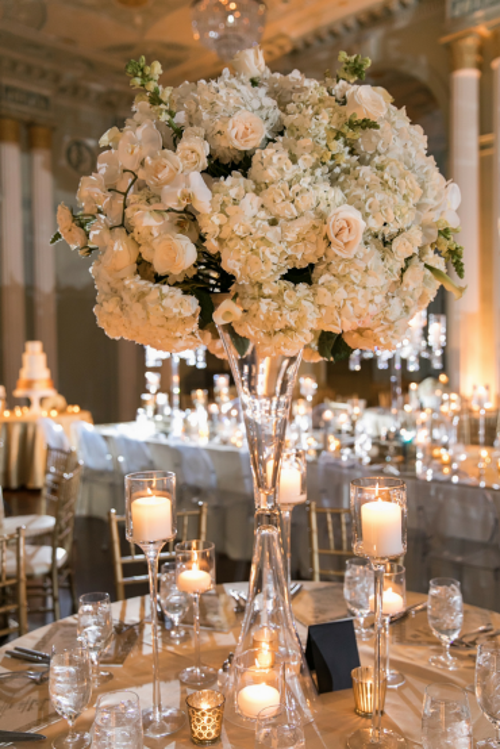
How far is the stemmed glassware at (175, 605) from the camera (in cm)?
168.8
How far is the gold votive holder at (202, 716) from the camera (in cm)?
121.5
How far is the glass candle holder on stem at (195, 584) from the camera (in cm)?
155.3
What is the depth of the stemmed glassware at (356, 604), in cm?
167.0
